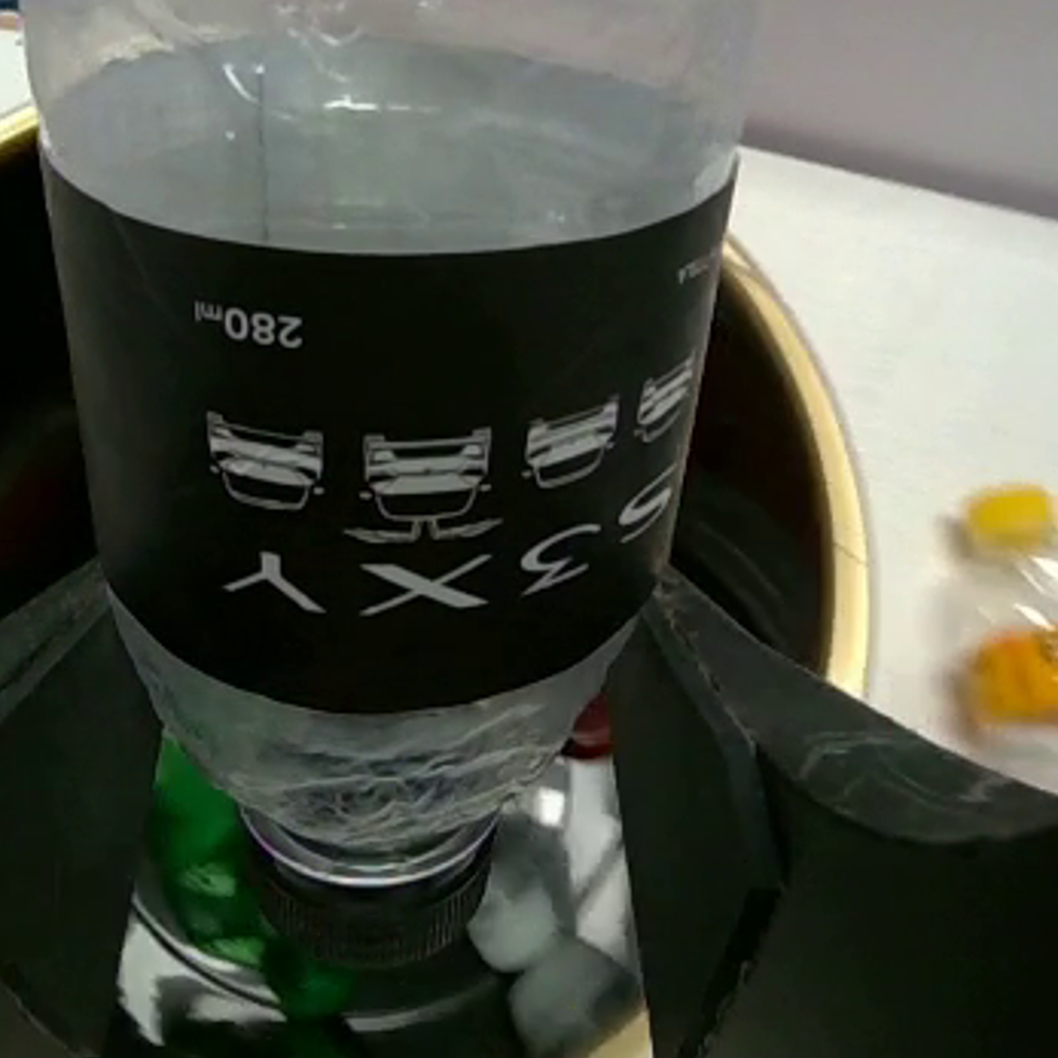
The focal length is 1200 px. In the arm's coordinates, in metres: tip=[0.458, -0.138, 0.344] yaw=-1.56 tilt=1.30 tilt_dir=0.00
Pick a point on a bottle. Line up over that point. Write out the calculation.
Bottle: pixel (349, 486)
Spot straight below the gripper: (388, 569)
Error right in the image: about -0.002 m
Error up in the image: about -0.011 m (measured in the arm's xy plane; from this camera angle, the point appears above the landing spot)
Image right, in the arm's axes = (cos(yaw), sin(yaw)) = (cos(-1.56), sin(-1.56)) = (0.011, -1.000)
Image up, in the arm's axes = (-sin(yaw), cos(yaw)) = (1.000, 0.011)
Move = error right * image right + error up * image up = -0.002 * (0.011, -1.000) + (-0.011) * (1.000, 0.011) = (-0.011, 0.002) m
Goal = tip + move = (0.458, -0.138) + (-0.011, 0.002) = (0.447, -0.136) m
Length of the move = sqrt((-0.011)^2 + 0.002^2) = 0.011 m
Lined up before moving (within 0.02 m)? 0.011 < 0.02, so yes
